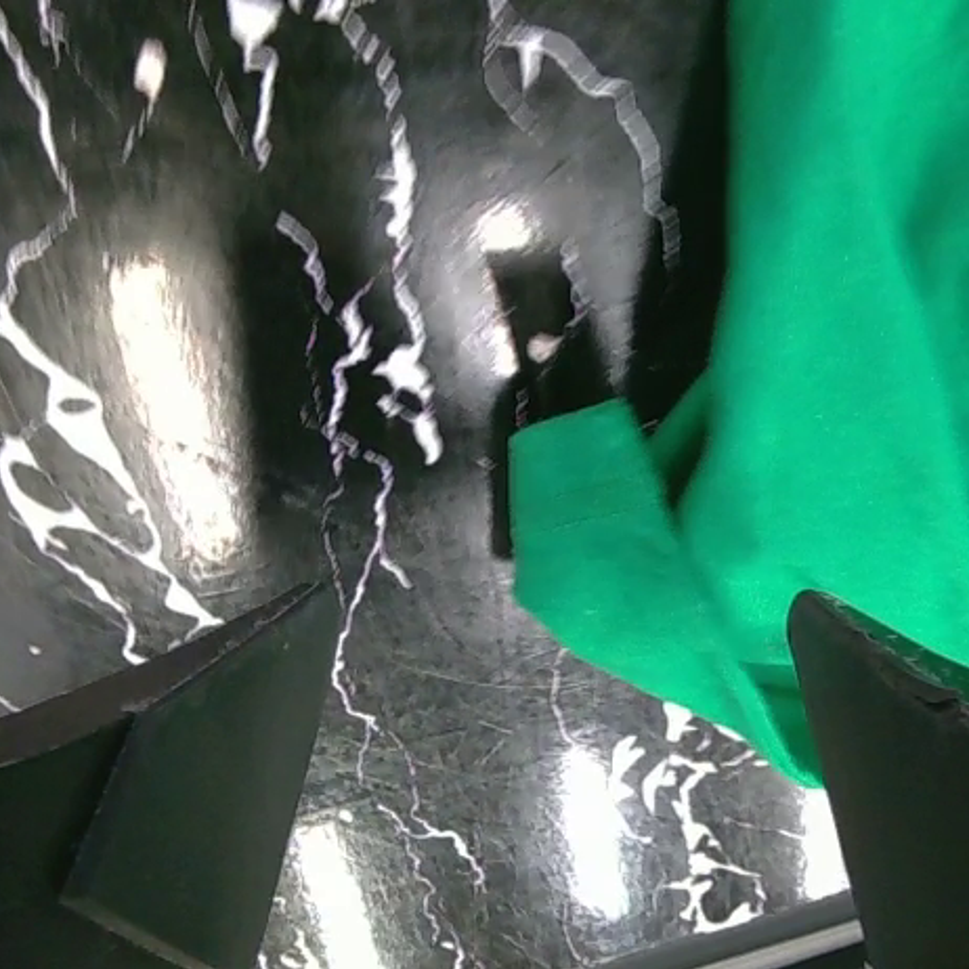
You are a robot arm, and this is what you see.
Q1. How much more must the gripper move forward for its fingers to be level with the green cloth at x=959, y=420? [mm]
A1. 55 mm

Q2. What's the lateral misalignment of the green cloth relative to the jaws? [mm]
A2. 90 mm to the right

